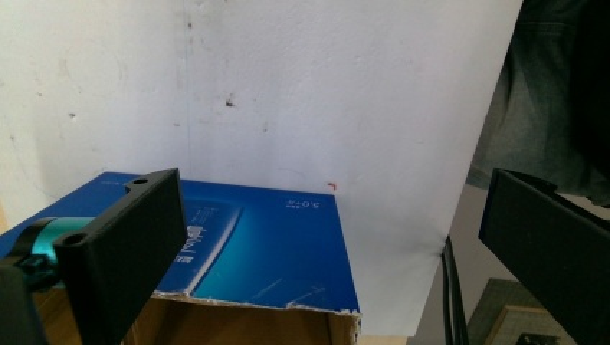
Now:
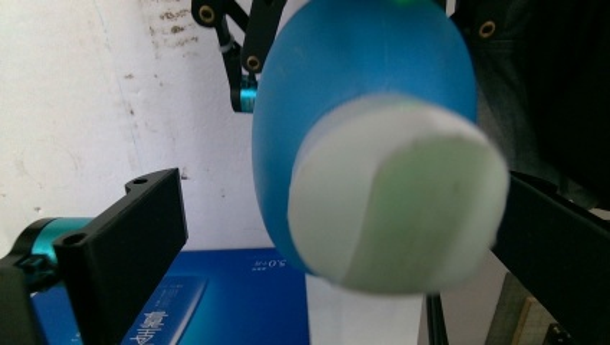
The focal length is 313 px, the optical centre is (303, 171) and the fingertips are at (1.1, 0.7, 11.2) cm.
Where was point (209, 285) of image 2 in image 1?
[244, 213]
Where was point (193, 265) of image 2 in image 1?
[227, 194]
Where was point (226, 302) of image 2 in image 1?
[263, 229]
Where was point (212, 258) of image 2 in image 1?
[245, 191]
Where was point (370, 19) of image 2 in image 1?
out of view
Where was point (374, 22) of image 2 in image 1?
out of view
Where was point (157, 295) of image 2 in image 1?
[192, 212]
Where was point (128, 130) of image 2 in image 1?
[182, 44]
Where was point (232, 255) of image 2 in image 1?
[264, 192]
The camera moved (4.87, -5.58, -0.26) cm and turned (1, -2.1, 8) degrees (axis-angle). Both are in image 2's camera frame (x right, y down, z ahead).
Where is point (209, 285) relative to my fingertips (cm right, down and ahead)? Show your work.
Match in image 1: (244, 213)
Lens distortion: small
Without the rotation = (244, 213) rotated by (-1, 2.1, -8) degrees = (262, 225)
Disparity in y = 225 - 285 = -60 px
Pixels from centre = 225 - 171 = 54 px
Depth = (focal length × move down - pixels from centre × move ahead) / disparity = (313 × (-5.58) - 54 × (-0.26)) / (-60) = (-1746.54 - (-14.04)) / (-60) = -1732.5 / (-60) = 28.9 cm
Right of the camera = (x - centre x) × depth / focal length = (209 - 303) × 28.9 / 313 = -8.7 cm
Down from the camera = (y - centre y) × depth / focal length = (285 - 171) × 28.9 / 313 = 10.5 cm
Offset = (right, down, depth) - fingertips = (-8.7, 10.5, 28.9) - (1.1, 0.7, 11.2) = (-9.8, 9.8, 17.7) cm
Would closing now pinch that exact spot? no
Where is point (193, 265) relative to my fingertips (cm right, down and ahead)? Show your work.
Match in image 1: (227, 194)
Lens distortion: small
Without the rotation = (227, 194) rotated by (-1, 2.1, -8) degrees = (243, 209)
Disparity in y = 209 - 265 = -56 px
Pixels from centre = 209 - 171 = 38 px
Depth = (focal length × move down - pixels from centre × move ahead) / disparity = (313 × (-5.58) - 38 × (-0.26)) / (-56) = (-1746.54 - (-9.88)) / (-56) = -1736.66 / (-56) = 31.0 cm
Right of the camera = (x - centre x) × depth / focal length = (193 - 303) × 31.0 / 313 = -10.9 cm
Down from the camera = (y - centre y) × depth / focal length = (265 - 171) × 31.0 / 313 = 9.3 cm
Offset = (right, down, depth) - fingertips = (-10.9, 9.3, 31.0) - (1.1, 0.7, 11.2) = (-12.0, 8.6, 19.8) cm
Would closing now pinch that exact spot? no
